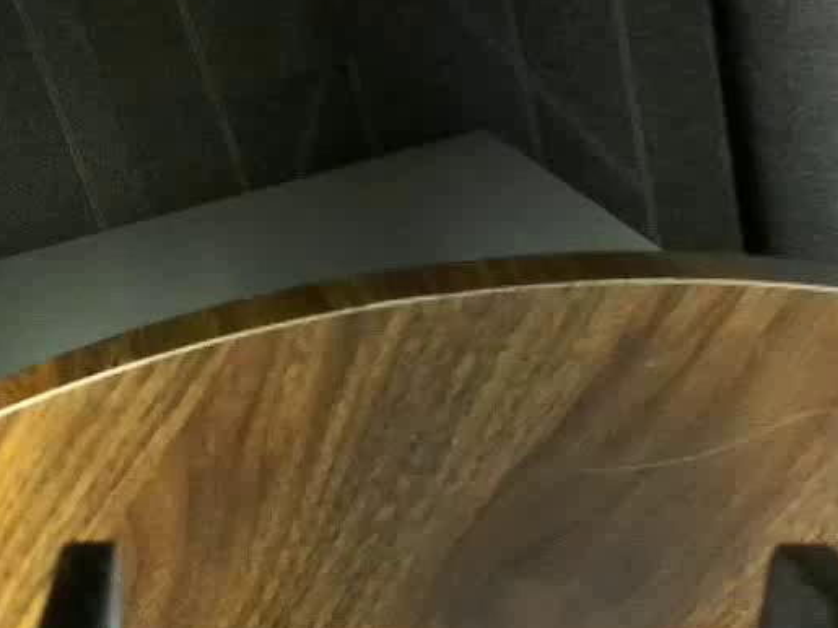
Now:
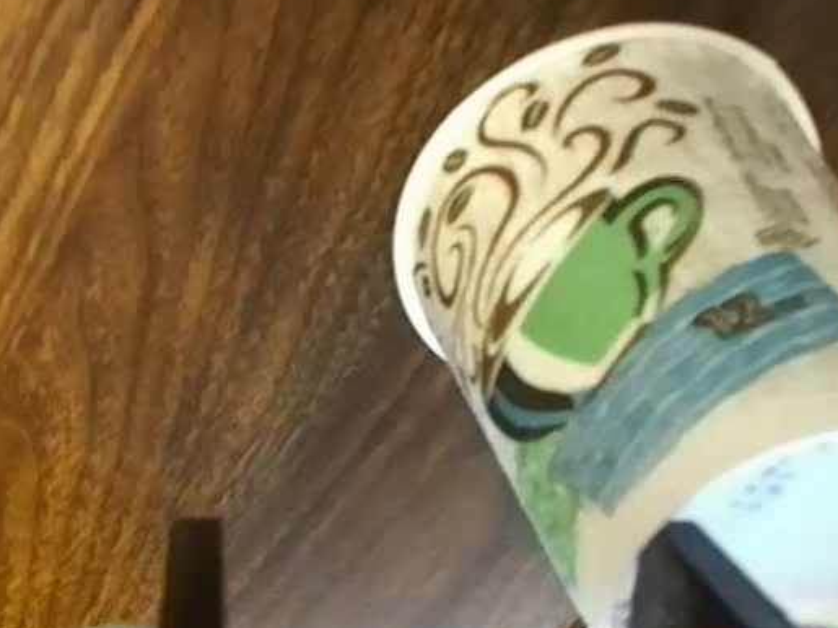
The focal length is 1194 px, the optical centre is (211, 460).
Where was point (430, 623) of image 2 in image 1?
out of view
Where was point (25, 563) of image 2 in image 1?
out of view
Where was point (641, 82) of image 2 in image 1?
out of view
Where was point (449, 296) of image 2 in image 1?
out of view
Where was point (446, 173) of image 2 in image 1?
out of view
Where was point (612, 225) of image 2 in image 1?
out of view
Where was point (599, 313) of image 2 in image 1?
out of view
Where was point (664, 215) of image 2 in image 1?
out of view
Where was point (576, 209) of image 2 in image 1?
out of view
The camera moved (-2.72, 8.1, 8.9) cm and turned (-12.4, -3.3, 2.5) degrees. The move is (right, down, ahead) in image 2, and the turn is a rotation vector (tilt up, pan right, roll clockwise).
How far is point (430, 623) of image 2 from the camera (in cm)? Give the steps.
Same point in image 1: out of view, so can't triangulate
Estimated depth ≈ 33.3 cm
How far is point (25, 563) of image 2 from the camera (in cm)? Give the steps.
Same point in image 1: out of view, so can't triangulate
Estimated depth ≈ 31.6 cm
